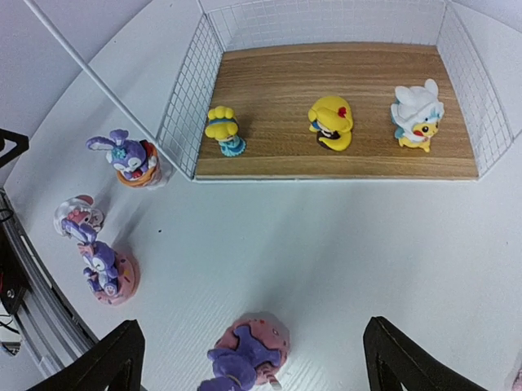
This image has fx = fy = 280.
**Question:** In the camera image, the yellow toy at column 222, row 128 is absent from which side of the figurine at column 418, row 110: left or right?
**Answer:** right

**Question:** Dragging a cursor across the photo from the left edge to the right edge, which would it pass first, the yellow toy or the figurine?
**Answer:** the yellow toy

